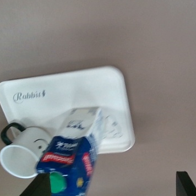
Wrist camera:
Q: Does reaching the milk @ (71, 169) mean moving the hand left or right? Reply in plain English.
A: Horizontally, the milk @ (71, 169) is offset from the gripper to the left.
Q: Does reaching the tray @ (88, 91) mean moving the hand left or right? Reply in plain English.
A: Horizontally, the tray @ (88, 91) is offset from the gripper to the left.
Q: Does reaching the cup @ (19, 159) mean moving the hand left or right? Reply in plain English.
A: Horizontally, the cup @ (19, 159) is offset from the gripper to the left.
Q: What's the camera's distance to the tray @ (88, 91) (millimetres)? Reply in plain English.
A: The distance from the camera to the tray @ (88, 91) is 487 millimeters.
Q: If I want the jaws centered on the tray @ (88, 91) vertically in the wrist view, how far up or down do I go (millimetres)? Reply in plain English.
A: In the end effector frame, the vertical misalignment between the approach axis and the tray @ (88, 91) is 36 millimeters up.
